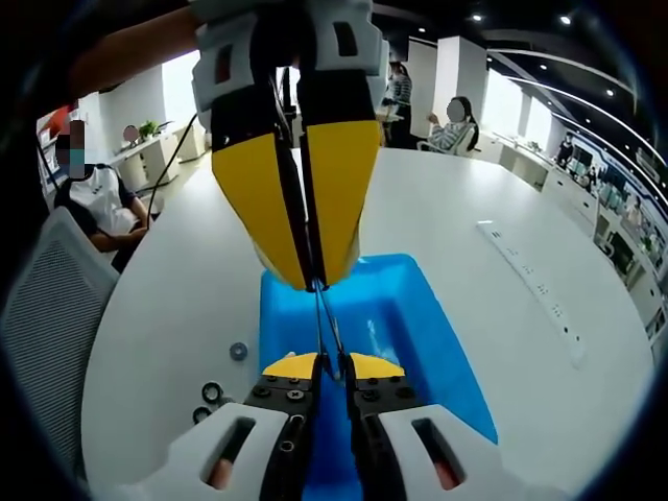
### Along the viewing direction, how far away is the container near [418, 325]? In meters, please. No need to be exact. Number only.
0.16

### Estimate depth: the surface at [422, 105]. In meters, please. No need to be exact. Number only.
3.16

### What is the true 3D distance from the container near [418, 325] to the surface at [505, 262]? In meters, please. No need to be exact. Number only.
0.21

